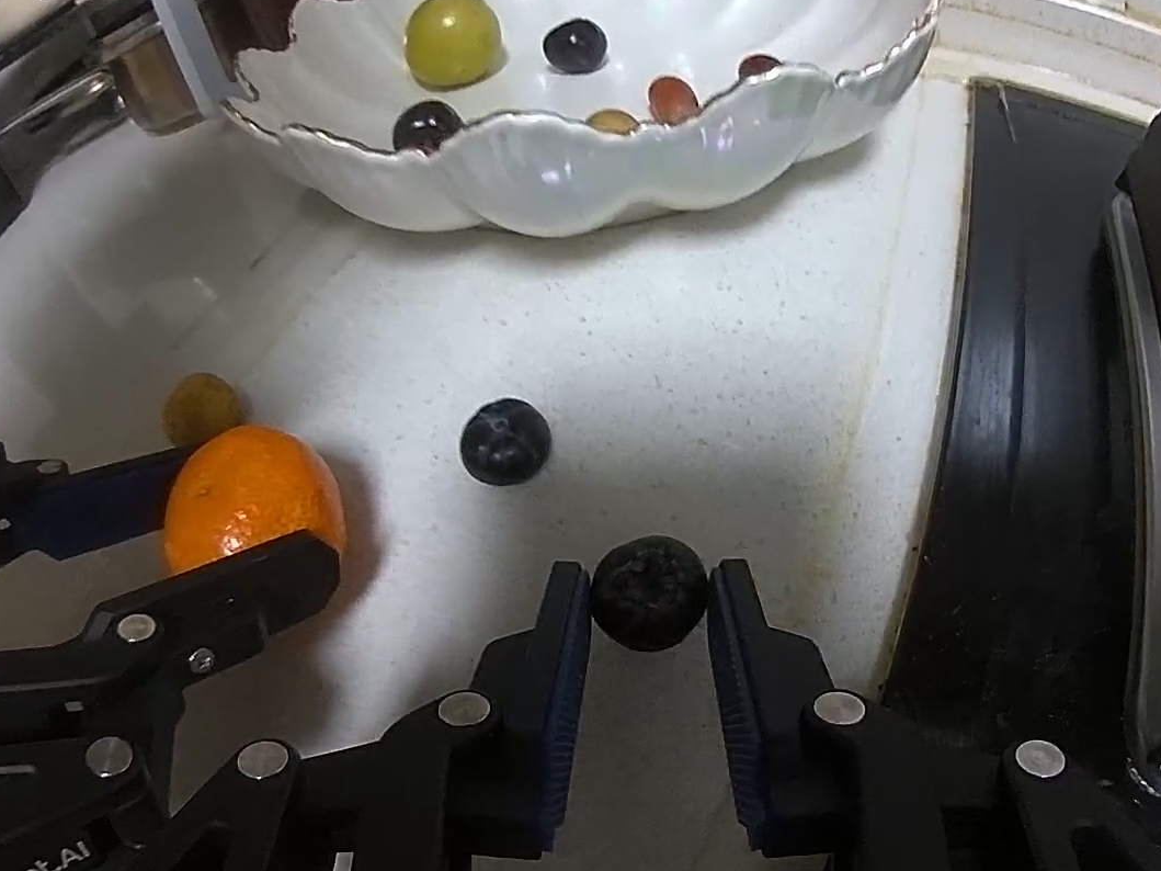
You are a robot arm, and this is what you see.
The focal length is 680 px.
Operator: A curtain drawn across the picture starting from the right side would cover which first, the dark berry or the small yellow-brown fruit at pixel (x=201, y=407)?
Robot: the dark berry
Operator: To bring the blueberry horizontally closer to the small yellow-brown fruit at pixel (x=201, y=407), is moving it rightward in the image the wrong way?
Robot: yes
